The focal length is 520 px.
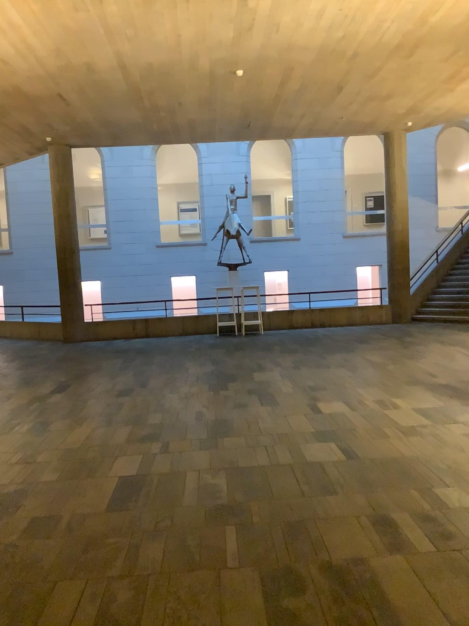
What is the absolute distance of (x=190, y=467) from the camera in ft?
13.4

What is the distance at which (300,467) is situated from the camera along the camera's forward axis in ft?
13.0

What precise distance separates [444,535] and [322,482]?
0.95 m

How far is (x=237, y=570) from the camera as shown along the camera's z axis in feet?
8.77

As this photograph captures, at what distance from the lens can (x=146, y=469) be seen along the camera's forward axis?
13.3 feet

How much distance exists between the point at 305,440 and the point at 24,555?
8.11ft

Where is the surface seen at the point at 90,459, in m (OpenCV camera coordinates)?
(-1.19, 1.27, 4.31)

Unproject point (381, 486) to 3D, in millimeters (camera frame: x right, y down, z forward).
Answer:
(1014, 1239, 3566)

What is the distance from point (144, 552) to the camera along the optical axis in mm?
2867

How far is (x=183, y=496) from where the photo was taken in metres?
3.55

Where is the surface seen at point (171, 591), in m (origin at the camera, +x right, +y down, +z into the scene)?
(-0.30, 1.39, 2.52)

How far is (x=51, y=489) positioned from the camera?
3.77 m

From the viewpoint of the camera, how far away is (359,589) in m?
2.46

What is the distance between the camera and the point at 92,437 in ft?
16.0
